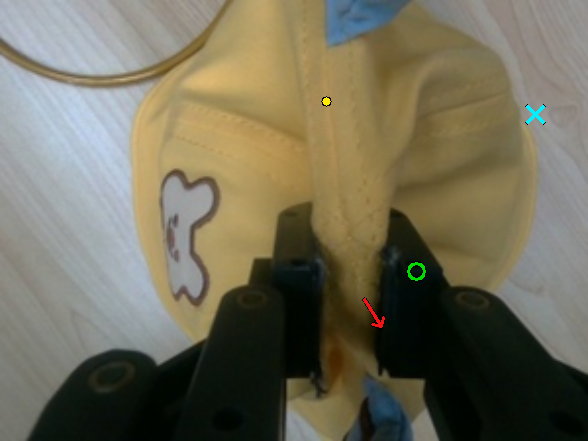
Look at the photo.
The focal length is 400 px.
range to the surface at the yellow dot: 8 centimeters
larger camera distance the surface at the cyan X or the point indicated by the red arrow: The surface at the cyan X
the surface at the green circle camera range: 8 centimeters
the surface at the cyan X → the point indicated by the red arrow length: 19 centimeters
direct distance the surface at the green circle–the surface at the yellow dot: 4 centimeters
